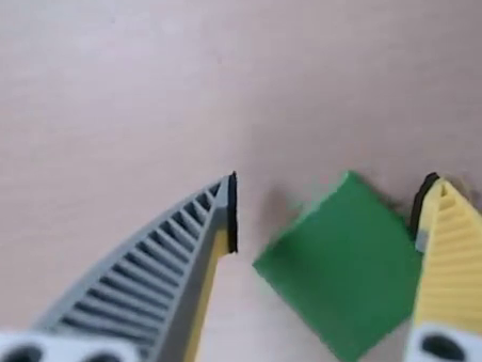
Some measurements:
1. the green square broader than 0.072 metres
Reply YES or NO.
NO.
